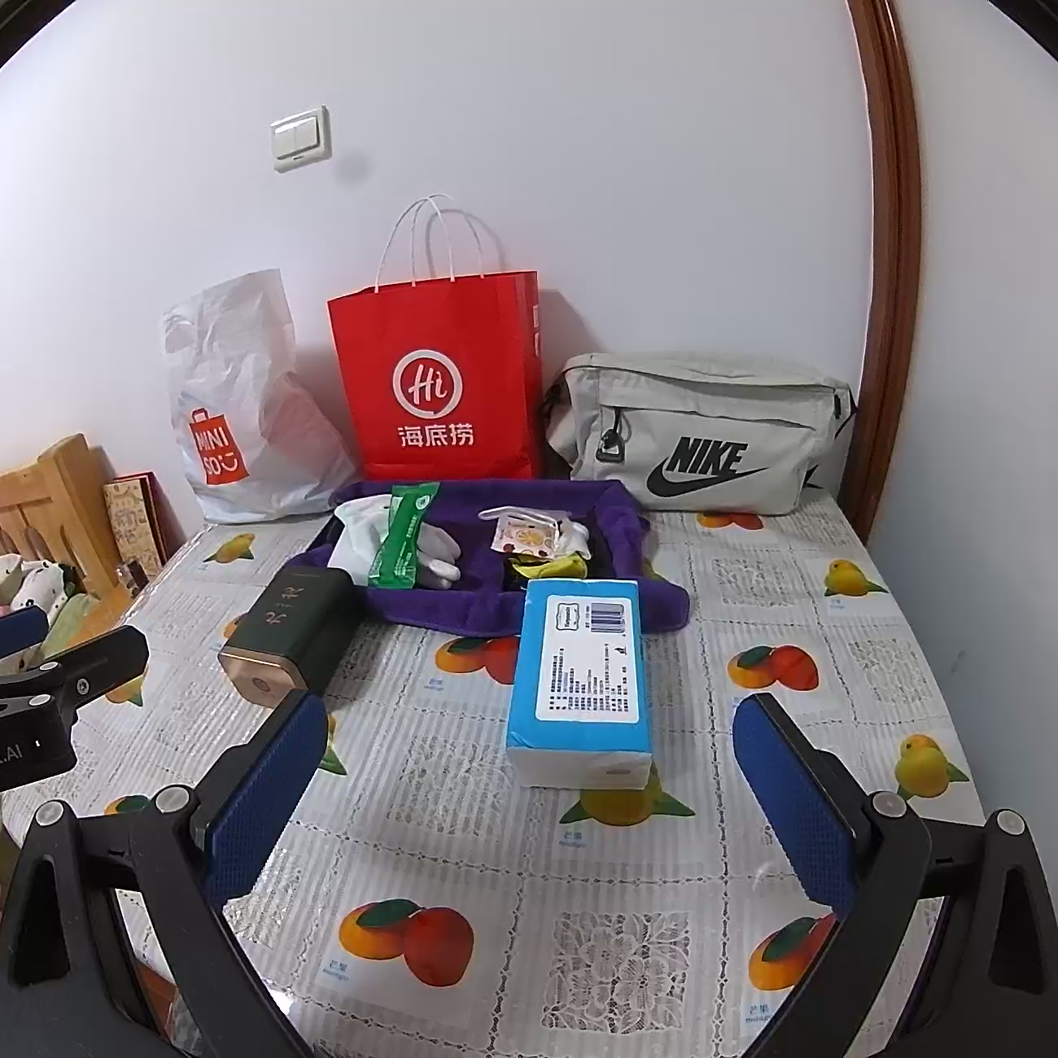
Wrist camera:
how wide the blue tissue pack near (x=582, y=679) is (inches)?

3in

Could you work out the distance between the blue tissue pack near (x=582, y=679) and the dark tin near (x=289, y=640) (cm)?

23cm

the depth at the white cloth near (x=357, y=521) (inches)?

19in

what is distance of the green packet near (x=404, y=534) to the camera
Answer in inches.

19in

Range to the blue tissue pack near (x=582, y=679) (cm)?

32cm

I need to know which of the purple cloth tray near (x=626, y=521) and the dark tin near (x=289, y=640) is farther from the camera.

the purple cloth tray

